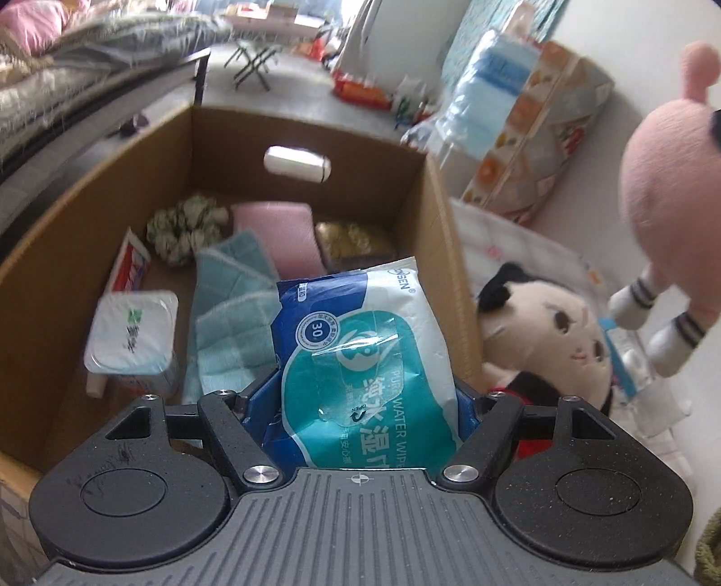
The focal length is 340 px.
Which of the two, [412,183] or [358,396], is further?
[412,183]

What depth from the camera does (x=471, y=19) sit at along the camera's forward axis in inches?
57.35

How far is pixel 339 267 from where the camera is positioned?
0.331 metres

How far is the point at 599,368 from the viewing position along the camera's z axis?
22.6 cm

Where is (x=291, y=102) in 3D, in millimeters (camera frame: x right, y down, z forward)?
(-416, -1145, 1720)

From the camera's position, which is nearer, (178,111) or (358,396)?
(358,396)

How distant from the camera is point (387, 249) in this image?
0.357m

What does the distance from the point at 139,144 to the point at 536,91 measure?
0.781 m

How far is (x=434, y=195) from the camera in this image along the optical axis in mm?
289

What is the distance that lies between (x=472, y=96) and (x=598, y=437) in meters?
1.043

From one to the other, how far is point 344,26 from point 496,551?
141.49 inches

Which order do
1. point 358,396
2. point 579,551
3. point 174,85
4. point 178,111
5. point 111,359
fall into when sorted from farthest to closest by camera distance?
point 174,85, point 178,111, point 111,359, point 358,396, point 579,551

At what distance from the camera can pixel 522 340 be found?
230 millimetres

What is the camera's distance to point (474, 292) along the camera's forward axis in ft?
1.284

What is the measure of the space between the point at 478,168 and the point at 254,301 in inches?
30.42

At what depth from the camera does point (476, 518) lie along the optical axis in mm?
49

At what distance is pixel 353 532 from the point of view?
47 millimetres

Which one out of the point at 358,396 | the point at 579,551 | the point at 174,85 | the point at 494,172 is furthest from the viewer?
the point at 174,85

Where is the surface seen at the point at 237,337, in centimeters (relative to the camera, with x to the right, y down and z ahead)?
(-9.1, 2.9, 23.5)

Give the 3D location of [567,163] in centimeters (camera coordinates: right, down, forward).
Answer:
(51.0, -33.6, 68.8)

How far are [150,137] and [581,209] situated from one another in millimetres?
841

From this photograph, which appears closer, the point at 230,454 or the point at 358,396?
the point at 230,454

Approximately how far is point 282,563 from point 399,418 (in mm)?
74
